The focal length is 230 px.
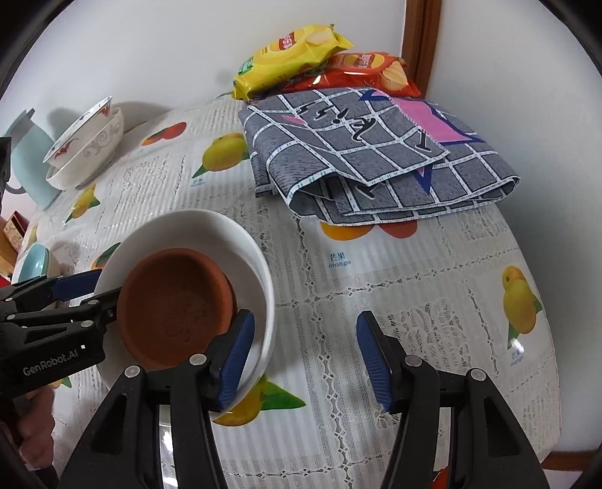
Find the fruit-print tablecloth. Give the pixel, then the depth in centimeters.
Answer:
(414, 301), 15.0 centimeters

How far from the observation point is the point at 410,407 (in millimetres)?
53

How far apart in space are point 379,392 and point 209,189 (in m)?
0.224

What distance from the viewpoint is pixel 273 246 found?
0.582ft

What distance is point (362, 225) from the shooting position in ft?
0.592

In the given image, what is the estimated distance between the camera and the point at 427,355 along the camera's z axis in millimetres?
131

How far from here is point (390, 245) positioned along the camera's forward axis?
0.173m

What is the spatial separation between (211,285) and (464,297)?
0.581 feet

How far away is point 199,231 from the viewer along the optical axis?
131mm

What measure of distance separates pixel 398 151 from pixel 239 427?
25.6cm

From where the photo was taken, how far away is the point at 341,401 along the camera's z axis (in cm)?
12.5

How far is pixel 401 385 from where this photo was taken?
2.62 inches

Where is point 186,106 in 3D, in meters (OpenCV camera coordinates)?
(-0.232, -0.292, 0.337)

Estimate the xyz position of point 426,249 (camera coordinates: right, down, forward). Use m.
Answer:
(0.097, -0.005, 0.169)

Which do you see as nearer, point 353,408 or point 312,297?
point 353,408

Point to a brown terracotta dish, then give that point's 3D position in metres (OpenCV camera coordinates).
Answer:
[175,309], at (-0.078, 0.031, 0.121)

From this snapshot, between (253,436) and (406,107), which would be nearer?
(253,436)

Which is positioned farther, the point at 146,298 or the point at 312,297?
the point at 312,297

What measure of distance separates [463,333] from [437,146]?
0.177 meters

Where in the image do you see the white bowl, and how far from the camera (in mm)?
(241, 241), 120 mm
